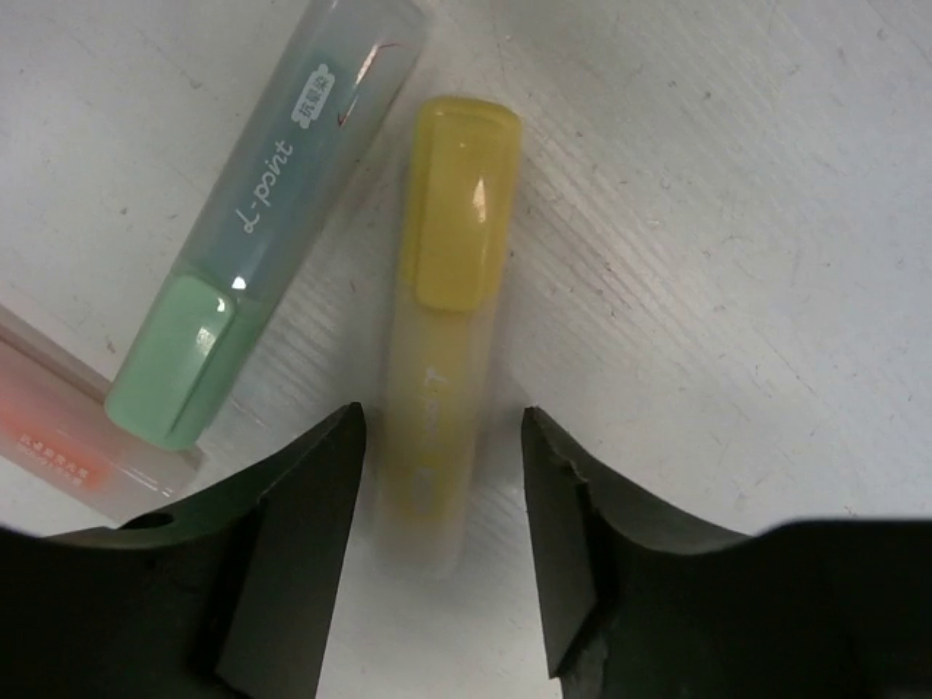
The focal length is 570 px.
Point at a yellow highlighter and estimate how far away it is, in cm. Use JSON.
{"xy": [443, 350], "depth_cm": 13.3}
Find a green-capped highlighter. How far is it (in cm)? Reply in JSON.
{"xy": [248, 262], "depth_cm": 12.5}
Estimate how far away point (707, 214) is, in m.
0.138
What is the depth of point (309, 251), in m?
0.138
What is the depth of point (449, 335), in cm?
13.1
